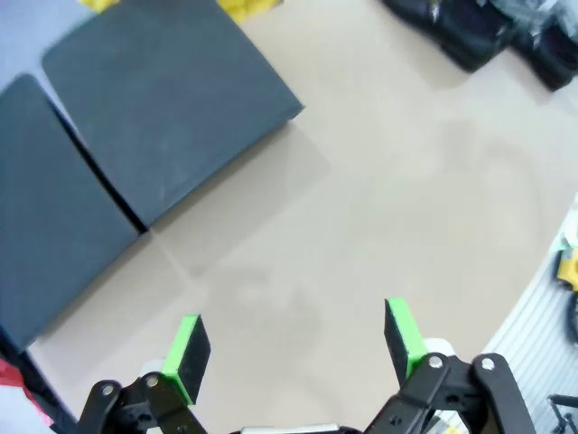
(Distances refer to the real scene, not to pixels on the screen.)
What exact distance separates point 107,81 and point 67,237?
0.17 m

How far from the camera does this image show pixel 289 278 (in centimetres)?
37.4

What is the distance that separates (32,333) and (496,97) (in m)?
0.76

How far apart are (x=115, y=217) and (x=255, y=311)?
184 millimetres

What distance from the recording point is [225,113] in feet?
1.07

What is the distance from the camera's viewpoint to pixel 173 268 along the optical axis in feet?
1.18

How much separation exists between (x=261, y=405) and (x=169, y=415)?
305mm

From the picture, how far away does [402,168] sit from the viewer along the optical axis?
0.42 metres

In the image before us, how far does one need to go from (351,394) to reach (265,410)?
0.343 ft

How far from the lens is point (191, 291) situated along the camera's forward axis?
0.36 metres

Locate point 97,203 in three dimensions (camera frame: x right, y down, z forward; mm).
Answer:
(-194, -18, 289)

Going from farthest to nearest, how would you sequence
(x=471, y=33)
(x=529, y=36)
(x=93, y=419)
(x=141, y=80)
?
(x=529, y=36) → (x=471, y=33) → (x=141, y=80) → (x=93, y=419)

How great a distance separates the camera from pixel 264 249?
376 millimetres

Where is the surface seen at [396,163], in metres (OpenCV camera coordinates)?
(0.139, -0.078, 0.418)

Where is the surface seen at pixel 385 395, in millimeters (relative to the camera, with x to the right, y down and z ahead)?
(117, 216, 360)

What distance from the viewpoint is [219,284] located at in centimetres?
36.3

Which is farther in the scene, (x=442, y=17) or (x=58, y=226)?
(x=442, y=17)

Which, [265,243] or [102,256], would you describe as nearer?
[102,256]

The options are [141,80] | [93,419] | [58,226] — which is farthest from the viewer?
[141,80]

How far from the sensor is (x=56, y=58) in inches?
10.54

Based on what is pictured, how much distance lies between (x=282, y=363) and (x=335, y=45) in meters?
0.45

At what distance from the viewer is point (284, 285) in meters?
0.37

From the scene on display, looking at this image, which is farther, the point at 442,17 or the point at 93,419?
the point at 442,17
